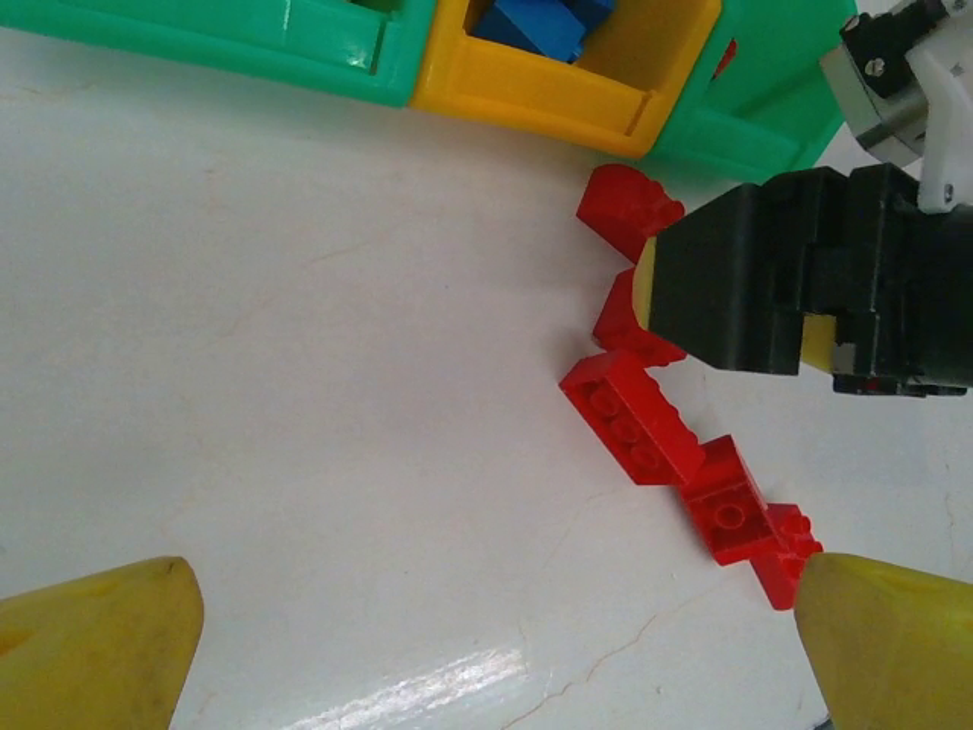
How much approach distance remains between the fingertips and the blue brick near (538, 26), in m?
0.217m
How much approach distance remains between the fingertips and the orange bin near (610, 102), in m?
0.209m
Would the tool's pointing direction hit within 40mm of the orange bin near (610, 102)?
Nope
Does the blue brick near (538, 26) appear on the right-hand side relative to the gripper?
Yep
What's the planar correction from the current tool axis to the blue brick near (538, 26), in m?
Right by 0.019m, up by 0.092m
